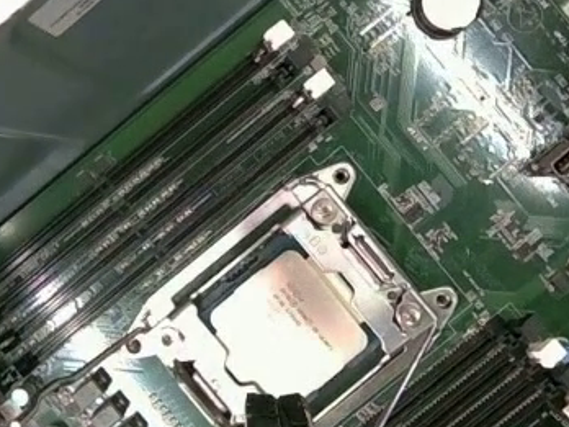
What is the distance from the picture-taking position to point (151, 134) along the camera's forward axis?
221 mm

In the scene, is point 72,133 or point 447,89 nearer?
point 72,133

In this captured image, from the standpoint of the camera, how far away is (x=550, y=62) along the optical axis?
227 millimetres

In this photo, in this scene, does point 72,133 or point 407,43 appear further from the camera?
point 407,43

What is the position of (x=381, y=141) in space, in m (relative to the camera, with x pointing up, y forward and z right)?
(0.025, 0.227, 0.034)

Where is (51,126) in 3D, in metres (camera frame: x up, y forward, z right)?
(0.024, 0.177, -0.066)

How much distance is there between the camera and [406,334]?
0.740ft

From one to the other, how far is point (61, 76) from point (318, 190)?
105 mm

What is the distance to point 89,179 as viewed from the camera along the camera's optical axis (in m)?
0.223

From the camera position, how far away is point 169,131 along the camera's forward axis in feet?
0.723

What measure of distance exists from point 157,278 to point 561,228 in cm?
14.2

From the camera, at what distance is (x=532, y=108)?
0.748ft

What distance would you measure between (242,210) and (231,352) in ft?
0.159

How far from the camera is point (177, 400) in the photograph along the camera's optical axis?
0.756 ft

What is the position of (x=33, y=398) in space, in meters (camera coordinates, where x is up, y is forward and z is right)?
(-0.066, 0.229, -0.089)

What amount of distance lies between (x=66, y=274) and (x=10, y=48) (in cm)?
12.8

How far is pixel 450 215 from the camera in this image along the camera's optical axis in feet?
0.754

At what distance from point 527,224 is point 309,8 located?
0.350 ft

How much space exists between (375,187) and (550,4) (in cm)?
8.8

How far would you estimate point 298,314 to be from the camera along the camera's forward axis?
0.222m

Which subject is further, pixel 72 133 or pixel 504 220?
pixel 504 220
